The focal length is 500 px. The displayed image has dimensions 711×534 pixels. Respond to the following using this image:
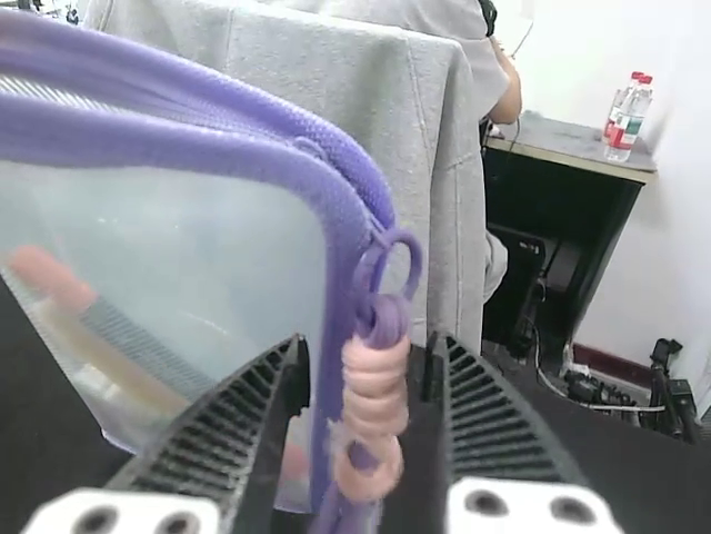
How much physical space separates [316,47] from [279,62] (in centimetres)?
4.1

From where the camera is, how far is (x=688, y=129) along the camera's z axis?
1399 millimetres

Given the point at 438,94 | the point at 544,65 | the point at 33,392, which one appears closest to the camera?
the point at 33,392

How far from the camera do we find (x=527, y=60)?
163.0cm

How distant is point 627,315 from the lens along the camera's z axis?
5.387 ft

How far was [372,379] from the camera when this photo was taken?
12.0 centimetres

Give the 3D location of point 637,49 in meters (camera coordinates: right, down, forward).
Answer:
(0.833, -0.614, 1.457)

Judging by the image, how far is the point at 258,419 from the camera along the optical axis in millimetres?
99

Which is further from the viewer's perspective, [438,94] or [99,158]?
[438,94]

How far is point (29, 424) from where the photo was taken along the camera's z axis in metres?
0.275

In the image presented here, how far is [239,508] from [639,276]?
1.762 metres

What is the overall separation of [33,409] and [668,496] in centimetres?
36.3

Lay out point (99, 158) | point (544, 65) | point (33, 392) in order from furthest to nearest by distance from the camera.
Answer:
point (544, 65) → point (33, 392) → point (99, 158)

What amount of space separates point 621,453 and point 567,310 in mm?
1510

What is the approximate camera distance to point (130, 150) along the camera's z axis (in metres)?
0.120

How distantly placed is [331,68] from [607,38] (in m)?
1.356

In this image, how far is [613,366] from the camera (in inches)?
67.49

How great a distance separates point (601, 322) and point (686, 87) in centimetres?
74.9

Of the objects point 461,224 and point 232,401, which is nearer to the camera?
point 232,401

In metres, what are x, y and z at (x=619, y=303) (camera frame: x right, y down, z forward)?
(0.877, 0.131, 1.639)

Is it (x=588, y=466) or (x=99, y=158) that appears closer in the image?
(x=99, y=158)

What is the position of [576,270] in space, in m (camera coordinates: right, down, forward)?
(0.738, 0.027, 1.638)

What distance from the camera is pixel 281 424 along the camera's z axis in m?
0.110
